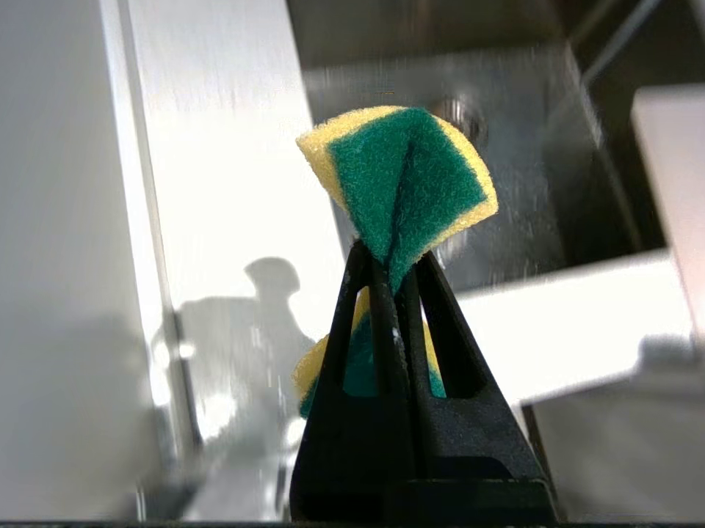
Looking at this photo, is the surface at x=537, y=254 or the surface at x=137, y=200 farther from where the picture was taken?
The surface at x=537, y=254
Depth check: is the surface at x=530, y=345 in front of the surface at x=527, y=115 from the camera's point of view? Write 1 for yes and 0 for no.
1
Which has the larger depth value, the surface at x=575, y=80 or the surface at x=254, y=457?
The surface at x=575, y=80
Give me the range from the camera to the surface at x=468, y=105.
737 millimetres
